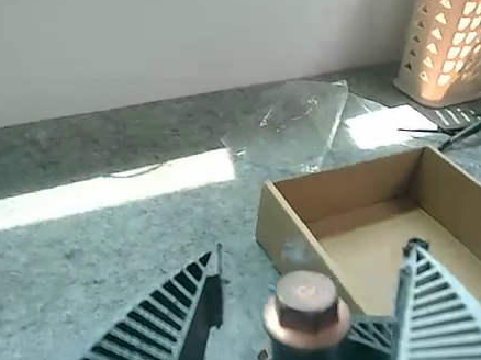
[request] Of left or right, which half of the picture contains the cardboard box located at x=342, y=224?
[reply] Right.
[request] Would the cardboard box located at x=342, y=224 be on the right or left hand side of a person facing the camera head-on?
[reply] Left.
